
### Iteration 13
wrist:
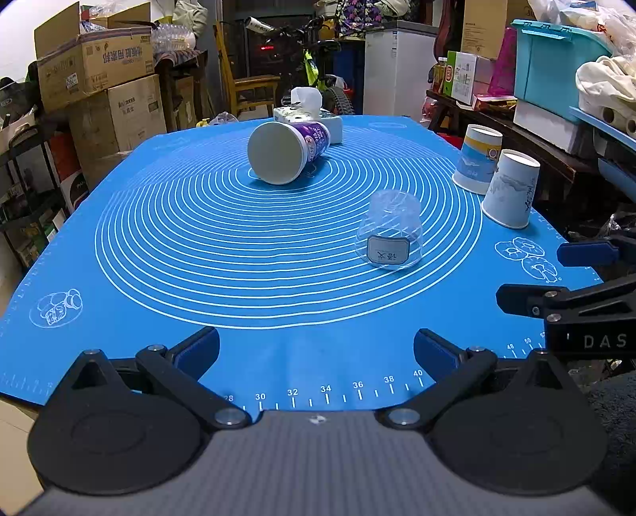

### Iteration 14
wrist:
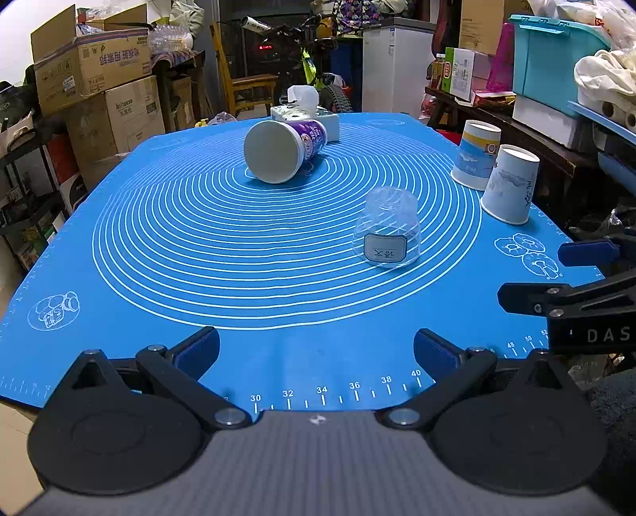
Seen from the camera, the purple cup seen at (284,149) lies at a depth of 33 cm.
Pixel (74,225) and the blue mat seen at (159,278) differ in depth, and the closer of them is the blue mat seen at (159,278).
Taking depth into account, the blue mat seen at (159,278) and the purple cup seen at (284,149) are 20 cm apart.
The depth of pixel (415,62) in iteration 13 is 122 cm.
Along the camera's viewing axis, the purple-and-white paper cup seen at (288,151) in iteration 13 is 33 cm out.
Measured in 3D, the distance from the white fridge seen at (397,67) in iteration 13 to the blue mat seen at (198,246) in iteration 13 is 148 cm.
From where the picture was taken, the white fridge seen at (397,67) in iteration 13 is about 126 cm away.
